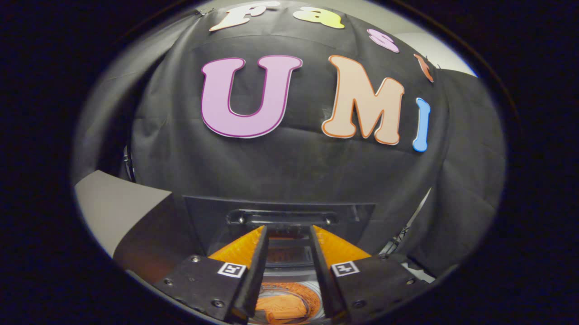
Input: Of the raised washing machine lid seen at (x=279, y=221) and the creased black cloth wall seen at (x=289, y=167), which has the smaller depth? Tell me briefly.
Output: It's the raised washing machine lid.
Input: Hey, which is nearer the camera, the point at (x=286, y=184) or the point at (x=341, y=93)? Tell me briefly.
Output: It's the point at (x=341, y=93).
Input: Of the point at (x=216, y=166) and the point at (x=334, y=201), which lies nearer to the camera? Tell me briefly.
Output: Going with the point at (x=216, y=166).
